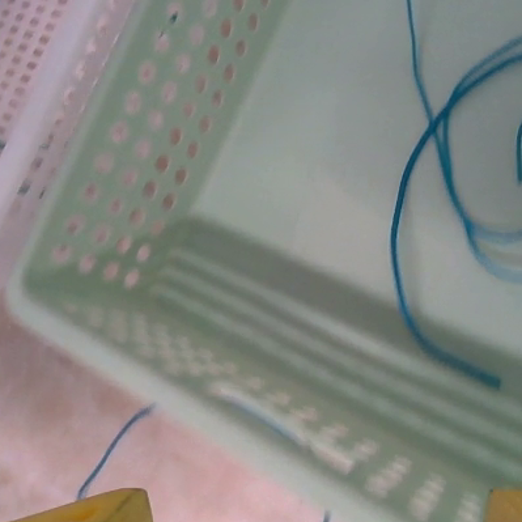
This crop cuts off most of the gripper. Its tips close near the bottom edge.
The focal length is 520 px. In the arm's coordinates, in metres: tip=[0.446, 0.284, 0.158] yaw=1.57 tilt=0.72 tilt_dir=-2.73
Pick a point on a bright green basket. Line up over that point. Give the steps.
Bright green basket: pixel (165, 271)
Spot straight below the gripper: (411, 465)
Offset right in the image ~ -0.135 m
Offset up in the image ~ 0.098 m
Image right, in the arm's axes = (cos(yaw), sin(yaw)) = (cos(1.57), sin(1.57)) = (0.001, 1.000)
Image up, in the arm's axes = (-sin(yaw), cos(yaw)) = (-1.000, 0.001)
Move = offset right * image right + offset up * image up = -0.135 * (0.001, 1.000) + 0.098 * (-1.000, 0.001) = (-0.098, -0.135) m
Goal = tip + move = (0.446, 0.284) + (-0.098, -0.135) = (0.348, 0.149) m
Distance to move = sqrt((-0.098)**2 + (-0.135)**2) = 0.167 m
Lined up before moving (within 0.02 m)? 0.167 >= 0.02, so no
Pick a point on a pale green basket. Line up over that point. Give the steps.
Pale green basket: pixel (226, 332)
Spot straight below the gripper: (411, 465)
Offset right in the image ~ -0.098 m
Offset up in the image ~ 0.062 m
Image right, in the arm's axes = (cos(yaw), sin(yaw)) = (cos(1.57), sin(1.57)) = (0.001, 1.000)
Image up, in the arm's axes = (-sin(yaw), cos(yaw)) = (-1.000, 0.001)
Move = offset right * image right + offset up * image up = -0.098 * (0.001, 1.000) + 0.062 * (-1.000, 0.001) = (-0.062, -0.098) m
Goal = tip + move = (0.446, 0.284) + (-0.062, -0.098) = (0.384, 0.186) m
Distance to move = sqrt((-0.062)**2 + (-0.098)**2) = 0.116 m
Lined up before moving (within 0.02 m)? 0.116 >= 0.02, so no
